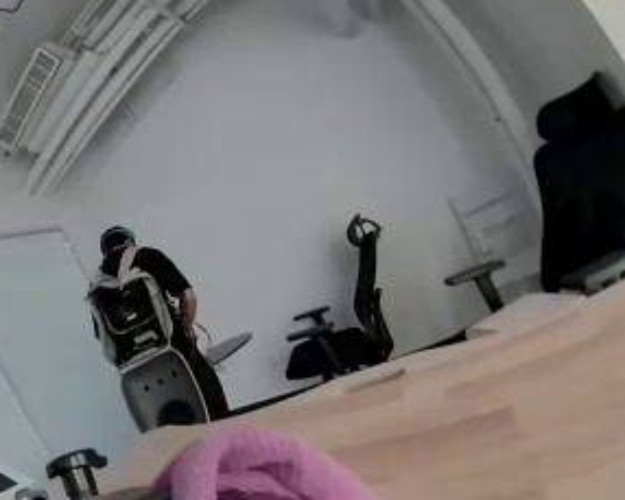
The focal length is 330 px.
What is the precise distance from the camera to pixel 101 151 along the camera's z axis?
2506 mm

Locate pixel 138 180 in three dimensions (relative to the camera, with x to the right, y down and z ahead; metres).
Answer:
(-1.344, -0.622, 2.440)

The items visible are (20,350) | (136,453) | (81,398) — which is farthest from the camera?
(81,398)

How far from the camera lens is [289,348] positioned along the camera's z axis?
226.9 centimetres

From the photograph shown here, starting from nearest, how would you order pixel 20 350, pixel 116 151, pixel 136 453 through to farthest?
pixel 136 453, pixel 20 350, pixel 116 151

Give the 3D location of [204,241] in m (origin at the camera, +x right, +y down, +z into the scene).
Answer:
(-0.772, -0.082, 2.352)

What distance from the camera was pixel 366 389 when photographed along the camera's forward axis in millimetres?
497

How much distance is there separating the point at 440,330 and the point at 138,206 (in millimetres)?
2358

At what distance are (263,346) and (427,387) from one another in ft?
6.622

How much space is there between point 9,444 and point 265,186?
7.966ft

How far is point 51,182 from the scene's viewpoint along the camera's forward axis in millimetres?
2269

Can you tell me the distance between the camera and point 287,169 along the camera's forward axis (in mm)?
2170

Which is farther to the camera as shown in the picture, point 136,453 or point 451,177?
point 451,177

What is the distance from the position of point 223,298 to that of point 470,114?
193.5cm

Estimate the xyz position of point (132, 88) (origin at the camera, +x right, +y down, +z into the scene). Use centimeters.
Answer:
(-134.8, -140.1, 238.7)

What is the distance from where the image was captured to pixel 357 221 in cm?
184.8

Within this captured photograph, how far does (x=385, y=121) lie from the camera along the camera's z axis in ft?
6.557

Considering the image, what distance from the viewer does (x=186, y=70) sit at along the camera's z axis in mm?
2260

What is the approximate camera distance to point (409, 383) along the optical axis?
0.459 m

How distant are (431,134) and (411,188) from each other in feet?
1.057

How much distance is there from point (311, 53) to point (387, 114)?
600 mm

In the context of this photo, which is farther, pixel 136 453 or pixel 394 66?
pixel 394 66

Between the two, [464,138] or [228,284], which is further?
[228,284]
